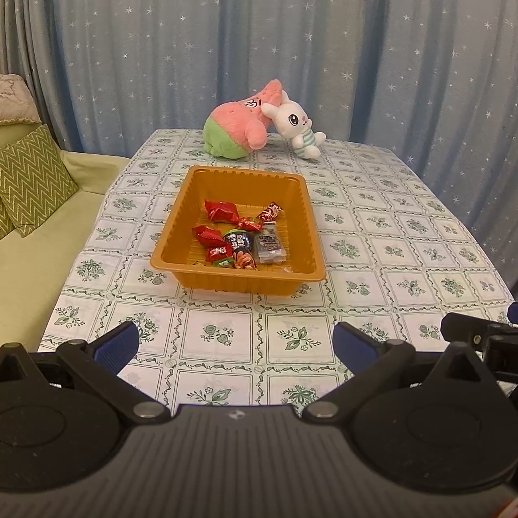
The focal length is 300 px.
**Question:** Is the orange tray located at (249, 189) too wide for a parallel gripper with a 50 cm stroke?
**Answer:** No.

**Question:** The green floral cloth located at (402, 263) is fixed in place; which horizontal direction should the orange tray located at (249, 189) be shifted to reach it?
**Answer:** Right.

